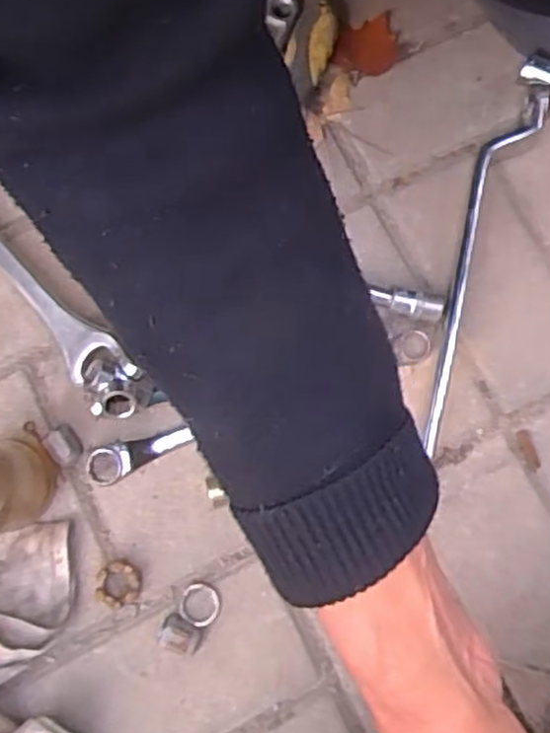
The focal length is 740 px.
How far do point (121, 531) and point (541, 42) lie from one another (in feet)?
1.656

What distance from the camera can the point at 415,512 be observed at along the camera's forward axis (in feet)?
0.889

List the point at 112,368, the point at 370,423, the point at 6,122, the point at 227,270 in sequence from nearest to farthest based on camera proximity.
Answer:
the point at 6,122
the point at 227,270
the point at 370,423
the point at 112,368

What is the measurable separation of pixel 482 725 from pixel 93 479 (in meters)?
0.331

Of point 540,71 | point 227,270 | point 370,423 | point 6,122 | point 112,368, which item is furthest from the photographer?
point 540,71

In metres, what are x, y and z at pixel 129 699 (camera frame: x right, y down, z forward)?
(-0.099, 0.225, 0.524)

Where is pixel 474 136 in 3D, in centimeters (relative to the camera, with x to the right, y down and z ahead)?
(16.3, -18.9, 59.3)

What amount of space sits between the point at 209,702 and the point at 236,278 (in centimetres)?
38.9

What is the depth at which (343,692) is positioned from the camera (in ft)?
1.750

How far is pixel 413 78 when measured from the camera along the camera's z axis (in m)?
0.595

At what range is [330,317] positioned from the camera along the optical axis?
0.254 m

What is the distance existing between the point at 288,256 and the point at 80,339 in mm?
322

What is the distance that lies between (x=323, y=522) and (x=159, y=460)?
0.307 metres

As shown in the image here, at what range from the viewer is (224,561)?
0.538 m

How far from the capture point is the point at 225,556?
539 mm

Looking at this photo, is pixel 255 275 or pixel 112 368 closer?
pixel 255 275

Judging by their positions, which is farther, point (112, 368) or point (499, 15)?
point (499, 15)

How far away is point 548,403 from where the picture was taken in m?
0.558

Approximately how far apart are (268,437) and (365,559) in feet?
0.176

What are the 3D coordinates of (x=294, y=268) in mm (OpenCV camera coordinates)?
(6, -33, 245)

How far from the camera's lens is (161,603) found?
0.535m

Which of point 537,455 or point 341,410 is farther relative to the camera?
point 537,455

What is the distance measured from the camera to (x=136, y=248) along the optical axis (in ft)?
0.751
